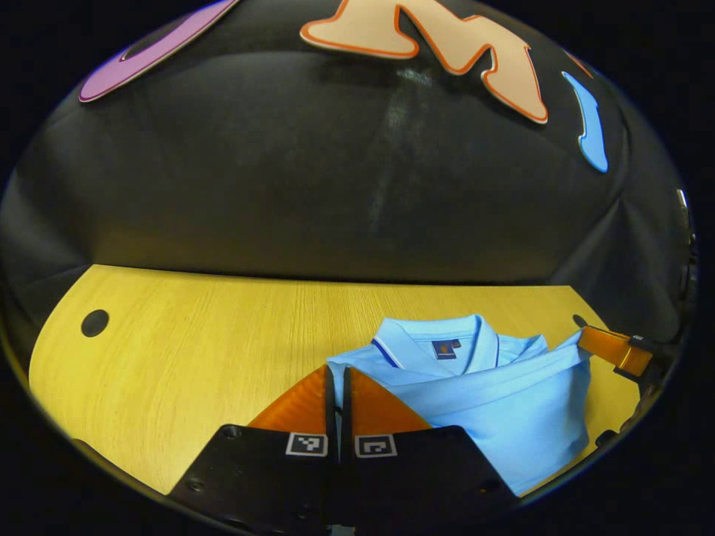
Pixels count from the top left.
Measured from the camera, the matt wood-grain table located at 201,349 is 18cm away.
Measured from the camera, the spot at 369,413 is 9cm away.
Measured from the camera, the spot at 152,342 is 16cm away.
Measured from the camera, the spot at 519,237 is 30cm away.
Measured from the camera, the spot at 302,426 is 7cm away.
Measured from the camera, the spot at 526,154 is 21cm away.
